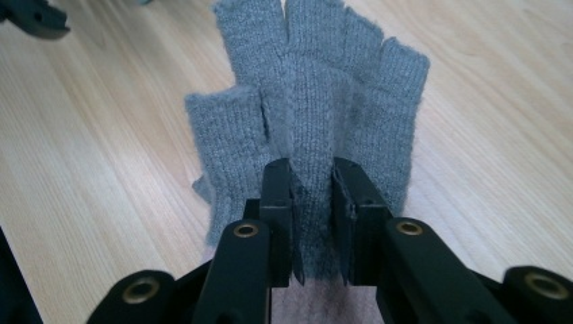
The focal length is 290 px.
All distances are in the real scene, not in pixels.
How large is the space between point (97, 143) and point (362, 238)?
0.215 metres

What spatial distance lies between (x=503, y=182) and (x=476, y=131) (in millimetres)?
39

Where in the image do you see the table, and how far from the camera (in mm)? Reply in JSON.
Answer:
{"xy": [87, 120], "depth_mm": 222}

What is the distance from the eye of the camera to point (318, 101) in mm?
96

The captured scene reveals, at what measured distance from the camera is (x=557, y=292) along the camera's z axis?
5.4 cm

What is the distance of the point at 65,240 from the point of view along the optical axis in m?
0.198

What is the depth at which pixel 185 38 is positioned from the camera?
0.238 m

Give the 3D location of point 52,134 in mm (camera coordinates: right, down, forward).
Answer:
(-176, -21, 220)

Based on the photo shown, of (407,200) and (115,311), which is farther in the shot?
(407,200)

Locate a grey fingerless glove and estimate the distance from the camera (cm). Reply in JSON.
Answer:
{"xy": [318, 87], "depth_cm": 9.7}

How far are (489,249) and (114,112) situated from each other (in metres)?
0.280

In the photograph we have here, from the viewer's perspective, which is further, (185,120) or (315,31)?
(185,120)

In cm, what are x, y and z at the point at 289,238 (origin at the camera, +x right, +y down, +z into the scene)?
(0.1, 2.0, 7.6)

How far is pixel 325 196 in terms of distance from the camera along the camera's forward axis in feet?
0.318

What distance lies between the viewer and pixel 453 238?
0.621 ft

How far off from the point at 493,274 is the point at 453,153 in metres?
0.081

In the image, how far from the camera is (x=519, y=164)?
200 mm

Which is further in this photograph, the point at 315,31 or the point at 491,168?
the point at 491,168

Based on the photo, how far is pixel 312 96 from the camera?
9.7 cm
